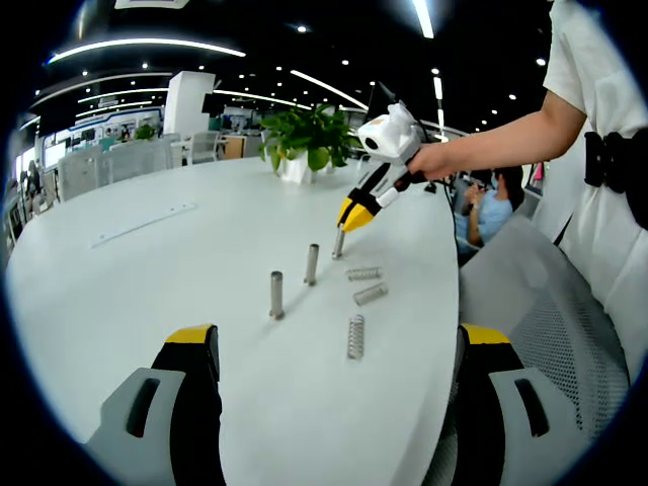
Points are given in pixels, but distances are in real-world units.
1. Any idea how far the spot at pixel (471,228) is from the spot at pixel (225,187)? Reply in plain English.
The Euclidean distance from the spot at pixel (471,228) to the spot at pixel (225,187) measures 1181 mm.
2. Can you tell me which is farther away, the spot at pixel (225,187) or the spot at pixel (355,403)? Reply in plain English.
As for the spot at pixel (225,187) and the spot at pixel (355,403), the farther away is the spot at pixel (225,187).
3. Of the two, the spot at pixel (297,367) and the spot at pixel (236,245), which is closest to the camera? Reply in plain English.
Depth-wise, of the spot at pixel (297,367) and the spot at pixel (236,245), the nearer is the spot at pixel (297,367).
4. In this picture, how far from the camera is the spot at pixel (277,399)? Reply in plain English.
The spot at pixel (277,399) lies at roughly 137 mm from the camera.
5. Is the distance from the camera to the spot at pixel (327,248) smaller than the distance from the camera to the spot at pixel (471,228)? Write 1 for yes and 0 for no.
1
